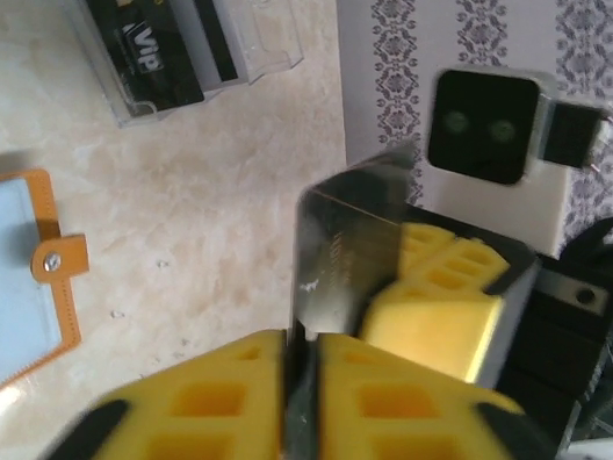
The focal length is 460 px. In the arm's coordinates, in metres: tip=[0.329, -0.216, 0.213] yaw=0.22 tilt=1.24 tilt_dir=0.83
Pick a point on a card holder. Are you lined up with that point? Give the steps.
Card holder: pixel (60, 253)
Going straight down, the gripper lands: left of the picture
Offset right in the picture ~ 0.080 m
Offset up in the picture ~ 0.015 m
Picture right, in the arm's axes = (cos(yaw), sin(yaw)) = (cos(0.22), sin(0.22)) = (0.976, 0.218)
Picture up, in the arm's axes = (-sin(yaw), cos(yaw)) = (-0.218, 0.976)
Move = offset right * picture right + offset up * picture up = 0.080 * (0.976, 0.218) + 0.015 * (-0.218, 0.976) = (0.075, 0.032) m
Target = tip + move = (0.329, -0.216) + (0.075, 0.032) = (0.404, -0.184) m
Distance to move = sqrt(0.075**2 + 0.032**2) = 0.082 m
Lined up (within 0.02 m)? 0.082 >= 0.02, so no
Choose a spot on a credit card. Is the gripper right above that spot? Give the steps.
Credit card: pixel (341, 242)
Going straight down, the gripper lands: left of the picture
Offset right in the picture ~ 0.000 m
Offset up in the picture ~ 0.023 m
Picture right, in the arm's axes = (cos(yaw), sin(yaw)) = (cos(0.22), sin(0.22)) = (0.976, 0.218)
Picture up, in the arm's axes = (-sin(yaw), cos(yaw)) = (-0.218, 0.976)
Move = offset right * picture right + offset up * picture up = 0.000 * (0.976, 0.218) + 0.023 * (-0.218, 0.976) = (-0.005, 0.022) m
Target = tip + move = (0.329, -0.216) + (-0.005, 0.022) = (0.324, -0.194) m
Distance to move = sqrt((-0.005)**2 + 0.022**2) = 0.023 m
Lined up (within 0.02 m)? 0.023 >= 0.02, so no
